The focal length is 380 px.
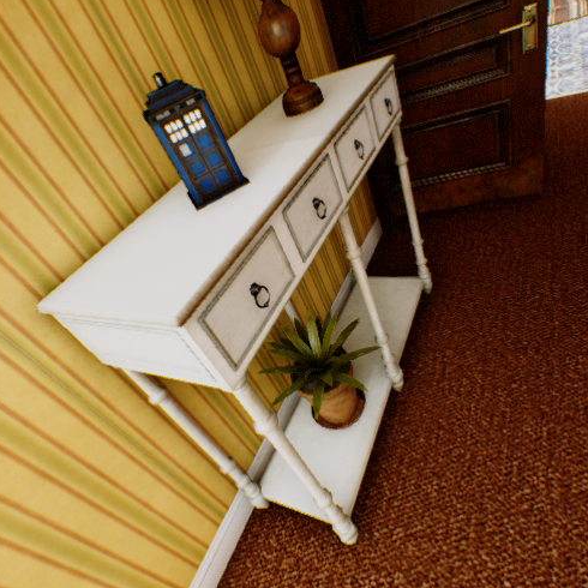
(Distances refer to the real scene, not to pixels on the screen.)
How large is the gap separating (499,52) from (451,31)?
0.32 m

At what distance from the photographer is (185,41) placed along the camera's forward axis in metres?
1.43

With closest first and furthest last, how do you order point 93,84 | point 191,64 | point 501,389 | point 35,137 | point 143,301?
point 143,301
point 35,137
point 93,84
point 191,64
point 501,389

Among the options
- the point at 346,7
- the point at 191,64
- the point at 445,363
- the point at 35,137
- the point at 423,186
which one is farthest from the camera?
the point at 423,186

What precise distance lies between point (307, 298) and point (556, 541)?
1.49 m

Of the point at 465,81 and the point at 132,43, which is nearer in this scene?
the point at 132,43

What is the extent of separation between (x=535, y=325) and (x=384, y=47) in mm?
1937

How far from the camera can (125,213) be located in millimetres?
1242

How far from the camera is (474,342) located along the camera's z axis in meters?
2.06

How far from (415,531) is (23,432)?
142cm

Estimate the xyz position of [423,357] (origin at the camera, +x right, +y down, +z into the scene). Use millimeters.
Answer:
(717, 351, 2109)

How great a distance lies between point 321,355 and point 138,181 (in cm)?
101

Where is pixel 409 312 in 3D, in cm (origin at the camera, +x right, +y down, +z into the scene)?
(67, 11, 221)

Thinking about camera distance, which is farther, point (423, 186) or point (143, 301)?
point (423, 186)

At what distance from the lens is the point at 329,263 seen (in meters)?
2.42

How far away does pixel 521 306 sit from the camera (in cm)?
212

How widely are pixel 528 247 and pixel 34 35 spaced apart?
2624mm

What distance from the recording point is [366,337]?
7.17 ft

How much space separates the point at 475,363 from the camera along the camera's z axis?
1963 mm

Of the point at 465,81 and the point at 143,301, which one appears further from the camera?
the point at 465,81

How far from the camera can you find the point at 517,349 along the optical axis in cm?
193

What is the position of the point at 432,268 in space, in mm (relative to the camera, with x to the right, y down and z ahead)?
(955, -175, 2624)

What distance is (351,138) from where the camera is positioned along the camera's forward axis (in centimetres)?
136
